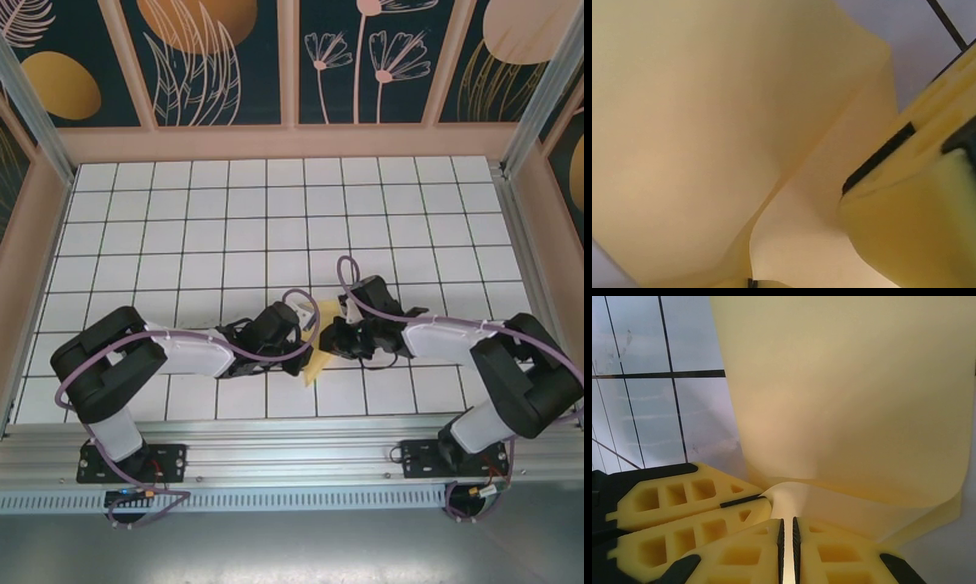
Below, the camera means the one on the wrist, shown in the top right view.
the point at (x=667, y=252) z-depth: 9 centimeters
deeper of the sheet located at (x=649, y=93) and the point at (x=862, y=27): The point at (x=862, y=27)
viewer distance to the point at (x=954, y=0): 15 centimeters
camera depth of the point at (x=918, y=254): 7 centimeters
